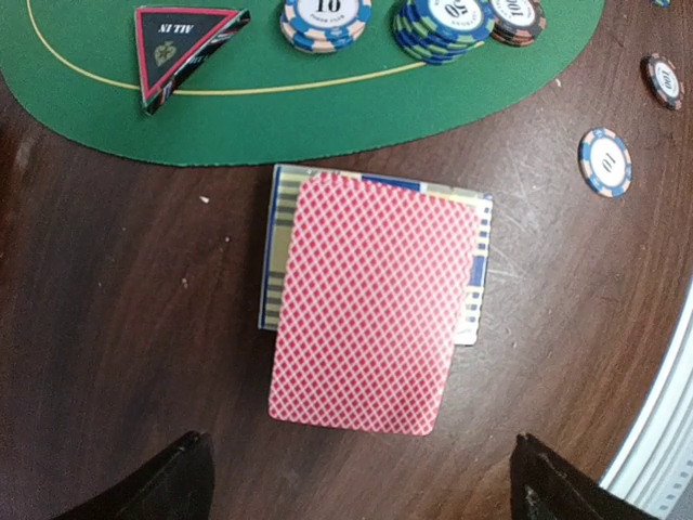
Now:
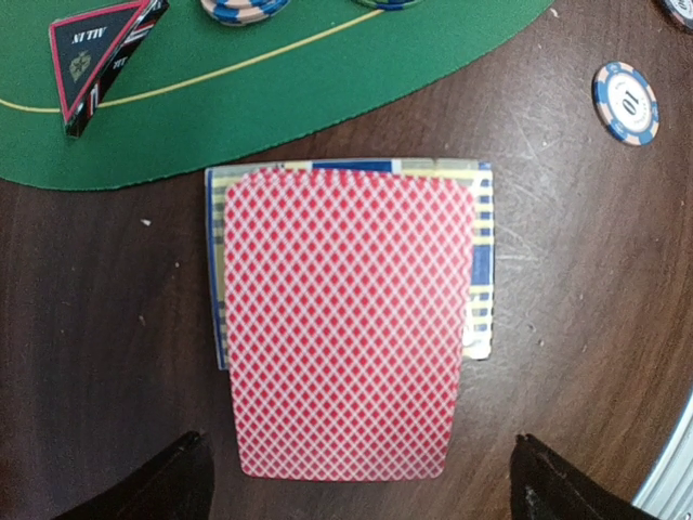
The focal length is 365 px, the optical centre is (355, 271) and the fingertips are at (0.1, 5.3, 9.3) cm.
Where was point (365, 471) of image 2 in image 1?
[371, 422]
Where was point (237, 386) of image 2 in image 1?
[282, 337]
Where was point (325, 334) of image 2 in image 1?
[353, 309]
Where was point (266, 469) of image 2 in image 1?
[290, 413]
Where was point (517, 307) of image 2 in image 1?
[498, 312]
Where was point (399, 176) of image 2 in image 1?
[425, 195]
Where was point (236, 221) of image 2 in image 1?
[306, 208]
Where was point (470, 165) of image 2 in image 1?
[477, 195]
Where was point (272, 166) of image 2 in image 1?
[330, 172]
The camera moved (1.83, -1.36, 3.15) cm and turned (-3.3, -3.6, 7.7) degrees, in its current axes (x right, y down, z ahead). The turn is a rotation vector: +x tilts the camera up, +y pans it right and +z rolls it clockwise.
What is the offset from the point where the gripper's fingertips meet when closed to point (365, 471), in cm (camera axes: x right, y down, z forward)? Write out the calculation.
Same point in image 1: (371, 422)
Lens distortion: too large to triangulate
Estimated depth ≈ 10.0 cm
Right of the camera ≈ 0.3 cm
Down from the camera ≈ 6.1 cm
Offset = (right, down, depth) - fingertips = (0.3, 6.1, 10.0) - (0.1, 5.3, 9.3) = (0.2, 0.8, 0.7) cm
Between the fingers? maybe
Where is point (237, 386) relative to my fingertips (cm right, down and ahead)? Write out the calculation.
Same point in image 1: (282, 337)
Lens distortion: too large to triangulate
Estimated depth ≈ 9.5 cm
Right of the camera ≈ -3.3 cm
Down from the camera ≈ 3.2 cm
Offset = (right, down, depth) - fingertips = (-3.3, 3.2, 9.5) - (0.1, 5.3, 9.3) = (-3.4, -2.1, 0.2) cm
Between the fingers? maybe
